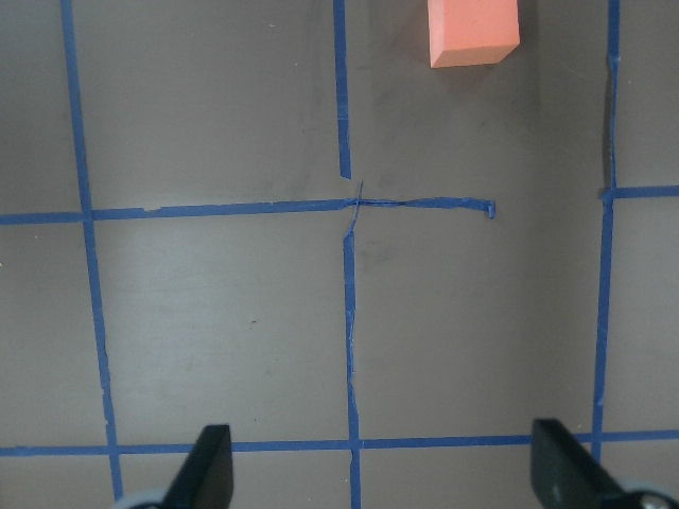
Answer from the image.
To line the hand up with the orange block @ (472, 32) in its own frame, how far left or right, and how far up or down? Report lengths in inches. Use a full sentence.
The sideways and vertical offset from the gripper's axis to the orange block @ (472, 32) is 3.3 inches to the right and 8.0 inches up.

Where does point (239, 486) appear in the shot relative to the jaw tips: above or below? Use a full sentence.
In the shot, point (239, 486) is below the jaw tips.

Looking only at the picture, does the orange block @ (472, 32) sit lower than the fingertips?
No.

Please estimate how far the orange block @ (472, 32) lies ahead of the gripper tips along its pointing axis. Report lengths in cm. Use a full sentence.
Moving straight along its axis, the tool tip reaches the level of the orange block @ (472, 32) after 23.3 centimetres.

